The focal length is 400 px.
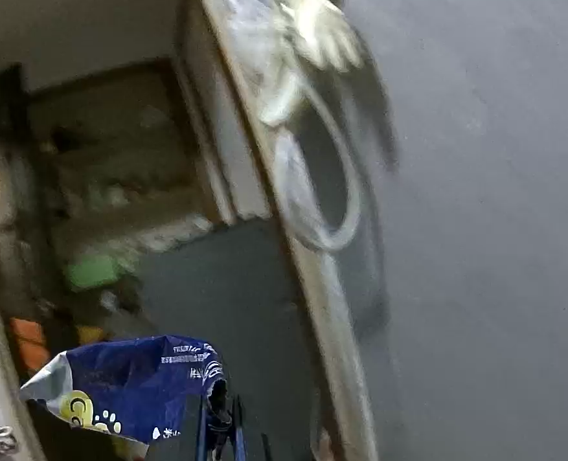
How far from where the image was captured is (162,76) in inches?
85.32

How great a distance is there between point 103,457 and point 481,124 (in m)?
1.686

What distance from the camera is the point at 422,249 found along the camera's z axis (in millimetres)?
699

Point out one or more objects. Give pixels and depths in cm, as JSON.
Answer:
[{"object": "blue snack bag", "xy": [140, 390], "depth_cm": 14.0}]

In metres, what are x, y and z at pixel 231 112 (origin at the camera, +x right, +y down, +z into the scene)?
(-0.204, -0.504, 1.626)

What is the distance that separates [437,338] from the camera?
2.276ft

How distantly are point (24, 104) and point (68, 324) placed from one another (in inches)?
41.65

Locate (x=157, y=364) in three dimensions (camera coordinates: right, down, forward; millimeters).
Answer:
(-49, 51, 142)

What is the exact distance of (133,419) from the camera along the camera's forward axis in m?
0.134

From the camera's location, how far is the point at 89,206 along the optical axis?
191.5 centimetres

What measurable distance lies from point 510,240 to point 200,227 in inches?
68.57

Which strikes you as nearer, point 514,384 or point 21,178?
point 514,384

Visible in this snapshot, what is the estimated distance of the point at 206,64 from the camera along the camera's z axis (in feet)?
5.677

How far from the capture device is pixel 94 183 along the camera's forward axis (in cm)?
195.6

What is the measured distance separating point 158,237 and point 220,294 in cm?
100.4

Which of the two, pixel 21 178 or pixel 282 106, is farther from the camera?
pixel 21 178

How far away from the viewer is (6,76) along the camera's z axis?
1494mm

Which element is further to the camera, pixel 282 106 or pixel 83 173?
pixel 83 173
